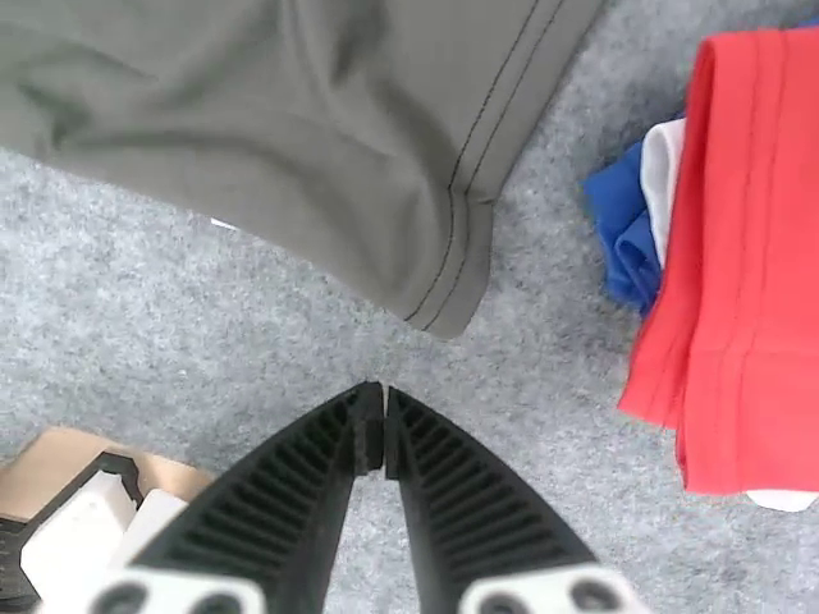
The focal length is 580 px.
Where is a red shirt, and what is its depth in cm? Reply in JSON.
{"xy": [749, 230], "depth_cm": 17.0}
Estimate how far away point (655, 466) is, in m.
0.261
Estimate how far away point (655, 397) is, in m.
0.210
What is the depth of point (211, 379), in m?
0.235
